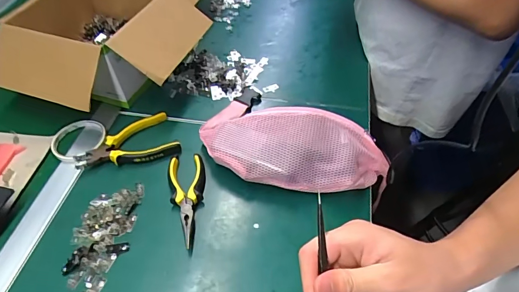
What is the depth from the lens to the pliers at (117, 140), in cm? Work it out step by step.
Opposite edges: (73, 157), (181, 146)
Physical size parallel to the image plane ≈ 17.8 cm
Size in pixels = sqrt((181 - 73)^2 + (157 - 146)^2) = 109 px
Focal length ≈ 360 px
Depth = focal length * physical size / size in pixels = 360 * 17.8 / 109 = 58.8 cm
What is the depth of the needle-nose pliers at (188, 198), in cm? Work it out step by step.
Opposite edges: (177, 155), (186, 248)
Physical size parallel to the image plane ≈ 13.9 cm
Size in pixels = sqrt((186 - 177)^2 + (248 - 155)^2) = 93 px
Depth = focal length * physical size / size in pixels = 360 * 13.9 / 93 = 53.8 cm
